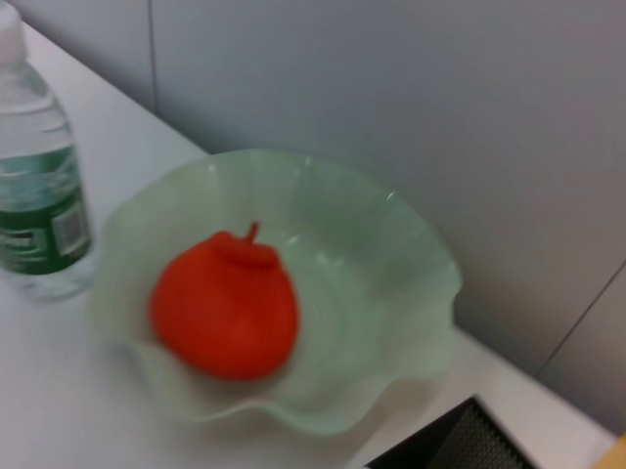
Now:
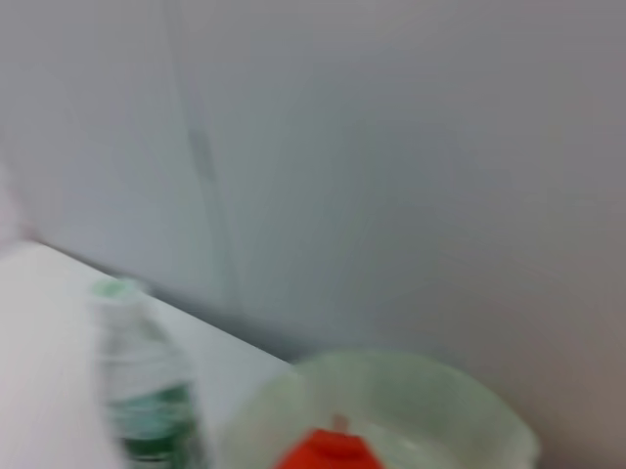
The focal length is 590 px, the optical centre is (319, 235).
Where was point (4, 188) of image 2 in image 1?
out of view
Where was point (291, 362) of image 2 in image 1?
[212, 153]
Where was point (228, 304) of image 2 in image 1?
[144, 68]
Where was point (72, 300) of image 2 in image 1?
out of view
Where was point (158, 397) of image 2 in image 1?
[34, 162]
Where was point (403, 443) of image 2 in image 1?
[318, 258]
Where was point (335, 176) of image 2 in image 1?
out of view
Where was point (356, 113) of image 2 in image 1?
out of view
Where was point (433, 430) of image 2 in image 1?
[353, 250]
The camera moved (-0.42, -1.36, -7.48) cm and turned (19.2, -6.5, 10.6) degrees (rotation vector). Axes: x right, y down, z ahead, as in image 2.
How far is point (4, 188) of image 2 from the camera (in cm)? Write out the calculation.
In image 1: out of view, so can't triangulate
Estimated depth ~ 80.6 cm
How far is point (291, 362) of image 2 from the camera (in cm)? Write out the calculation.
In image 1: (212, 153)
Lens distortion: small
With the camera's turn undone = (212, 153) rotated by (-19.2, 6.5, -10.6) degrees = (284, 367)
Disparity in x = 284 - 291 = -7 px, too small to triangulate
Estimated depth ~ 62.7 cm
